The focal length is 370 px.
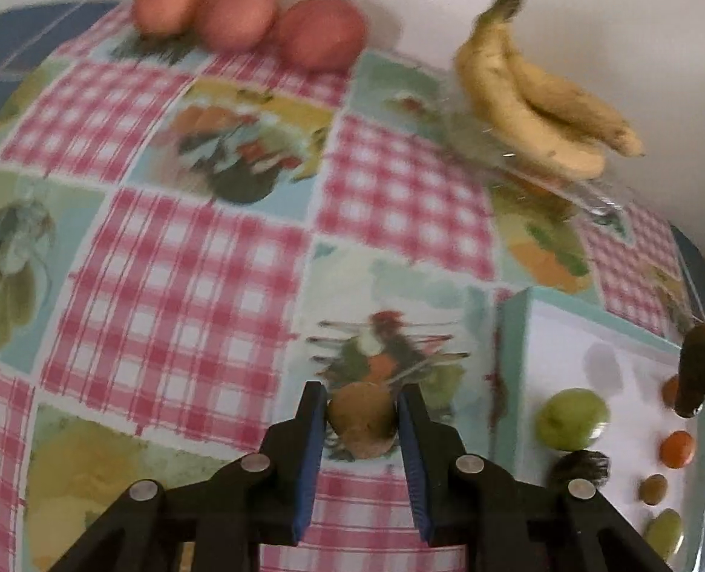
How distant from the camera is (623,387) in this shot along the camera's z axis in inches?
9.20

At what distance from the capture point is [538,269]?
9.88 inches

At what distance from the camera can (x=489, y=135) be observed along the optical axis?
0.751 ft

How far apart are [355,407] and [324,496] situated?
0.07 meters

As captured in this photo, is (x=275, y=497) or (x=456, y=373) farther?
(x=456, y=373)

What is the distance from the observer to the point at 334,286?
0.20 metres

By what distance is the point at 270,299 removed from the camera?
187mm

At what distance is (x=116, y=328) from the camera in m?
0.16

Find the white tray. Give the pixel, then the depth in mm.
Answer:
[563,329], 232 mm

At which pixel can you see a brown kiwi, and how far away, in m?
[360,417], 0.111 m

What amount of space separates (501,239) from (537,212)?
0.226 feet

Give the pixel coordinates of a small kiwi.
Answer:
(652, 490)

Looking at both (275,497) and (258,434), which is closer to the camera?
(275,497)

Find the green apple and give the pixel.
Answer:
[572,417]

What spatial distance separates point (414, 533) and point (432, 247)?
0.17 m

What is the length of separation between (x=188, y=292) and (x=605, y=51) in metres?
0.44

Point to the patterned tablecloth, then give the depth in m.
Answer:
(158, 263), 0.175 m

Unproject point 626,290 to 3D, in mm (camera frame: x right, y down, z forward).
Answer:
(262, 3, 286)

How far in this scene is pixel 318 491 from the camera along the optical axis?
0.507 feet

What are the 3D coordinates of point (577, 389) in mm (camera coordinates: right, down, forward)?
(133, 61, 184)

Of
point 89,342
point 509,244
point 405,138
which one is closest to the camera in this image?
point 89,342

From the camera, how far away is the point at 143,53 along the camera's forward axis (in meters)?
0.24
